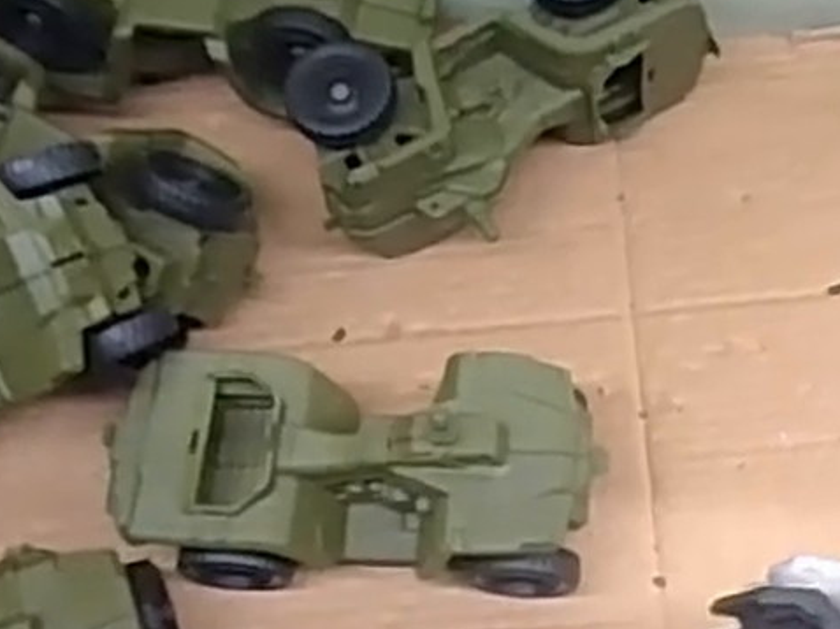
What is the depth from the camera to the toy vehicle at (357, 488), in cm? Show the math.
Edges: (109, 467), (599, 473)
True size parallel to the image plane ≈ 19.2 cm
Size in pixels = √((599 - 109)² + (473 - 467)²) = 490 px
Focal length ≈ 1380 px
Depth = focal length × true size / size in pixels = 1380 × 19.2 / 490 = 54.1 cm
